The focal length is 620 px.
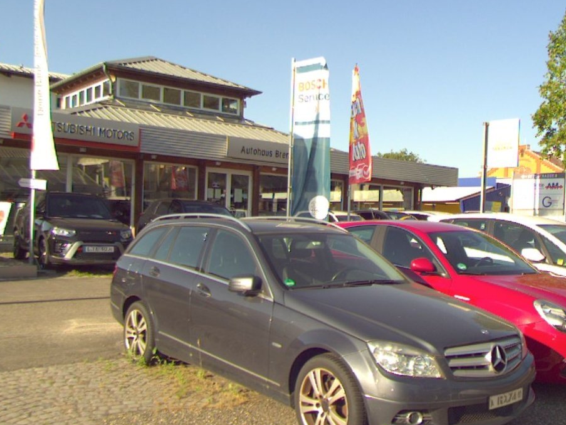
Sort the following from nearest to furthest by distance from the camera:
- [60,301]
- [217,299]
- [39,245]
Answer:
[217,299] < [60,301] < [39,245]

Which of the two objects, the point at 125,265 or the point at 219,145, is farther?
the point at 219,145

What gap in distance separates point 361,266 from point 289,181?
11.1m

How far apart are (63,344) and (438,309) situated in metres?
4.30

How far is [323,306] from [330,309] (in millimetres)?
54

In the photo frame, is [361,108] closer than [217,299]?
No

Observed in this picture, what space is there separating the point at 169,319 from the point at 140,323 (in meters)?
0.54

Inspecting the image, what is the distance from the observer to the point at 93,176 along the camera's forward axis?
3451 centimetres

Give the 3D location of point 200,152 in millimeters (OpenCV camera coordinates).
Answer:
(-2410, -1700, 18697)

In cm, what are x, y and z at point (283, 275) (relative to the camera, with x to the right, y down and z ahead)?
(1, 45, 463)

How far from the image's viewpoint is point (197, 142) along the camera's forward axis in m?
18.6

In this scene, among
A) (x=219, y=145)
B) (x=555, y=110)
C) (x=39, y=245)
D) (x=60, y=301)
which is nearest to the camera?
(x=60, y=301)

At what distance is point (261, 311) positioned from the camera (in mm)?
4539

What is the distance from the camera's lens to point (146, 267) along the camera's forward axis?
603 centimetres

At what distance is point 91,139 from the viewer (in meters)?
16.7

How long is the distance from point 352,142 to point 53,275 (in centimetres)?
871

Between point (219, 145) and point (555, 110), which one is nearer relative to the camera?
point (219, 145)

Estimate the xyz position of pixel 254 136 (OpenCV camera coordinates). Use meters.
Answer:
(-1.06, -2.79, 24.19)

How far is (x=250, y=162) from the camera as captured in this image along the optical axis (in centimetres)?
2110

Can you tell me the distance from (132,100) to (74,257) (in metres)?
12.9

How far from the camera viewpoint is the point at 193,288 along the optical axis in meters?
5.26

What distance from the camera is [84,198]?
570 inches

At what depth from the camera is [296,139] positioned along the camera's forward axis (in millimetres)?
16239
